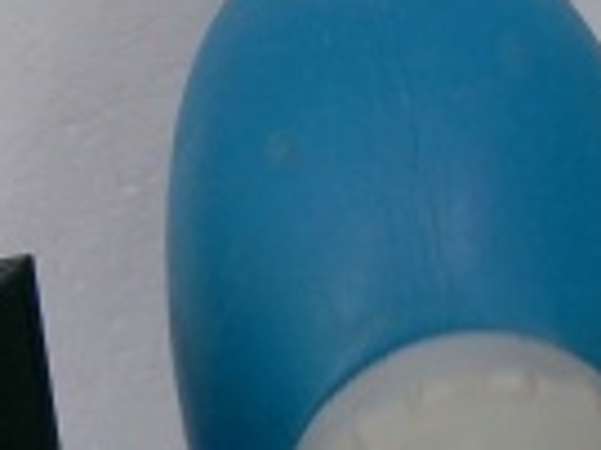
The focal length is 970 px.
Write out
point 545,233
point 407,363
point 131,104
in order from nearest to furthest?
point 407,363 → point 545,233 → point 131,104

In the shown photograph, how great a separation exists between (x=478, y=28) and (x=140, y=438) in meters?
0.206

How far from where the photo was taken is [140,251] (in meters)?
0.260

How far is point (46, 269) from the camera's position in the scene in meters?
0.261

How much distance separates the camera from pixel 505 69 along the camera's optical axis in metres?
0.089

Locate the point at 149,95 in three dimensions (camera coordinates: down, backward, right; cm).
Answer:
(-3.2, -25.0, -3.7)

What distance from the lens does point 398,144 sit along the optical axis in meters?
0.085

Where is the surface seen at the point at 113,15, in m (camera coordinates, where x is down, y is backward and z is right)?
(-0.051, -0.246, -0.044)

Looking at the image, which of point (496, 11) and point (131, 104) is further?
point (131, 104)

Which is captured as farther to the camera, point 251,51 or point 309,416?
point 251,51

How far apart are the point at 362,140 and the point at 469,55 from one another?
1.3cm

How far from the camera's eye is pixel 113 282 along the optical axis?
0.859 feet

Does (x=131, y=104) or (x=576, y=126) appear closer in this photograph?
(x=576, y=126)

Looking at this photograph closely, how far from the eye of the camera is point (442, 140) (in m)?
0.085

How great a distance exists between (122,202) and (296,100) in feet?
0.566

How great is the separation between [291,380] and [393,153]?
22mm

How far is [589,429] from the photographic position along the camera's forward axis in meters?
0.058

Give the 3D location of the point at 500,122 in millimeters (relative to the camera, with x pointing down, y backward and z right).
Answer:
(-9, -86, 18)

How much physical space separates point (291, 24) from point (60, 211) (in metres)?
0.174

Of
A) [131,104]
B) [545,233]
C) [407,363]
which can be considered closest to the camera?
[407,363]

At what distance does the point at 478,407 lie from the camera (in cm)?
6.8

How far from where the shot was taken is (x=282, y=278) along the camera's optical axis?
0.280ft
